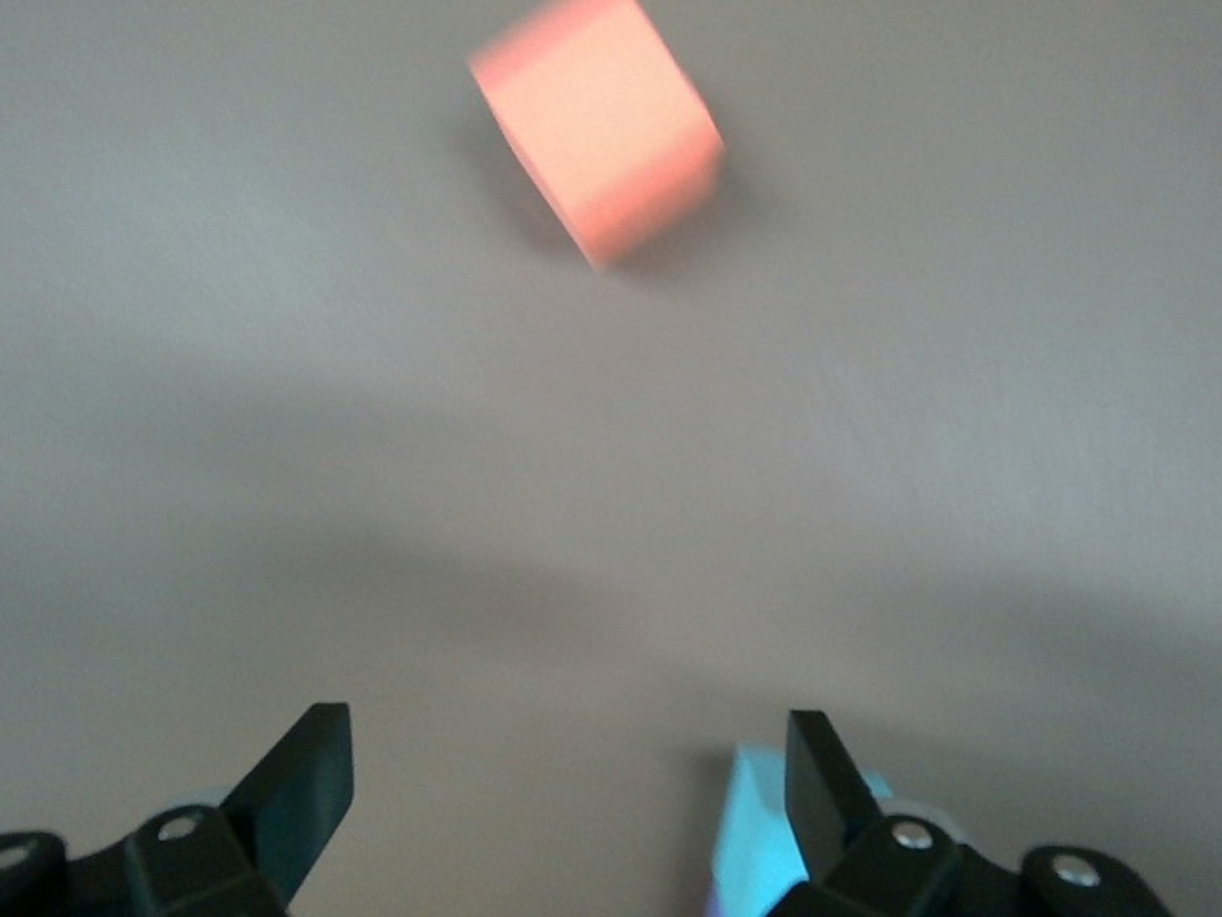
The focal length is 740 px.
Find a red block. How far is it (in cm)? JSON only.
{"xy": [596, 106], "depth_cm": 24.5}
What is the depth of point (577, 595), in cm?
31.9
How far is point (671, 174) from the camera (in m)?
0.26
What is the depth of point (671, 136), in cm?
24.5
